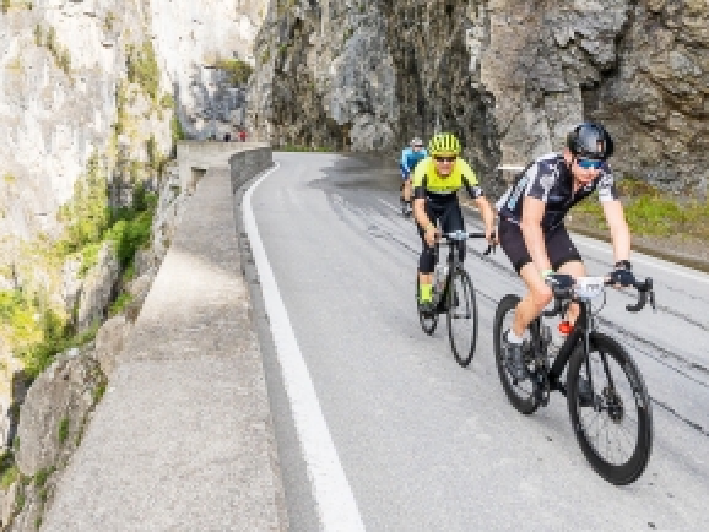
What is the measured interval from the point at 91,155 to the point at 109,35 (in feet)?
40.1

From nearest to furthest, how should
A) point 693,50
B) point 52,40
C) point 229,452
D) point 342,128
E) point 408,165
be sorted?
point 229,452 → point 408,165 → point 693,50 → point 342,128 → point 52,40

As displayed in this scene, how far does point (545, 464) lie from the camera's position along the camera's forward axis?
3919 millimetres

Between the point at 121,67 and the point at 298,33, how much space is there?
801 inches

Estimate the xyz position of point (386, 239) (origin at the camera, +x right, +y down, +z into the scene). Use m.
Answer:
(0.44, -0.44, 12.04)

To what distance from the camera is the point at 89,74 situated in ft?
224

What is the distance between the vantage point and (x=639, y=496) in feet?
12.0

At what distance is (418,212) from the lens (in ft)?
22.4

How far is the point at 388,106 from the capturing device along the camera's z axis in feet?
142

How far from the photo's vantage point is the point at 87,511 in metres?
2.28

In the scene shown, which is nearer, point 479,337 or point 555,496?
point 555,496

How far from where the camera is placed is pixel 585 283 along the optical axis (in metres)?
3.91

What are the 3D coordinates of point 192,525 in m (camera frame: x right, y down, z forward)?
(-0.52, 0.82, 2.25)

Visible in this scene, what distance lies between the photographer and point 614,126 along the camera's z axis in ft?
63.1

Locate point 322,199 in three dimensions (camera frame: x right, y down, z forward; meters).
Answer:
(-0.88, -1.62, 17.95)

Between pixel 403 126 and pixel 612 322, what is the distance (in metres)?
32.5

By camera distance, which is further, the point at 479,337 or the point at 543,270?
the point at 479,337

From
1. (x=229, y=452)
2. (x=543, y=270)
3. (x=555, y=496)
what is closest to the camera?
(x=229, y=452)

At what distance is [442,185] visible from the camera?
23.1ft

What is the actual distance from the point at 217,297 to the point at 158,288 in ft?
1.89

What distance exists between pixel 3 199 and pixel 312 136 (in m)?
27.9

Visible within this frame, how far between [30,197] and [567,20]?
5585 centimetres

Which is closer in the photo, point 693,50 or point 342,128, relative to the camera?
point 693,50
